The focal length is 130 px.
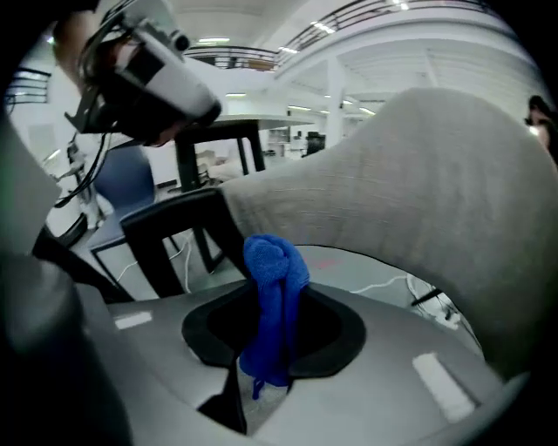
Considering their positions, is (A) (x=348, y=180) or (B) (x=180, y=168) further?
(B) (x=180, y=168)

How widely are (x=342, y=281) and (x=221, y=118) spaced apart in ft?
2.890

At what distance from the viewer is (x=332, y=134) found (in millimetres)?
2180

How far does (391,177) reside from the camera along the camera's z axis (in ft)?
0.383

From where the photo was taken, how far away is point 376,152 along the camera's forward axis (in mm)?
119

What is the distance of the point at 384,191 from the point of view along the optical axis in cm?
12.1

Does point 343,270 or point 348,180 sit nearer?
point 348,180

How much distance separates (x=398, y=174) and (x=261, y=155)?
21.46 inches

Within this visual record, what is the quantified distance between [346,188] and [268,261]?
0.393ft

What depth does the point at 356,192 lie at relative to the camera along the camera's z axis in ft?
0.453

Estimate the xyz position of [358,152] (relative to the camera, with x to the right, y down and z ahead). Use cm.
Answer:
(9.0, -7.5, 12.7)

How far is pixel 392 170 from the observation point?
0.377ft

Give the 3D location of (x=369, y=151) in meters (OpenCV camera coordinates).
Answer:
(0.101, -0.076, 0.122)

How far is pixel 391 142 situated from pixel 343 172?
0.068 m

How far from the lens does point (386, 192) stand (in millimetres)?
120

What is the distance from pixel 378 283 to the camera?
1.996ft
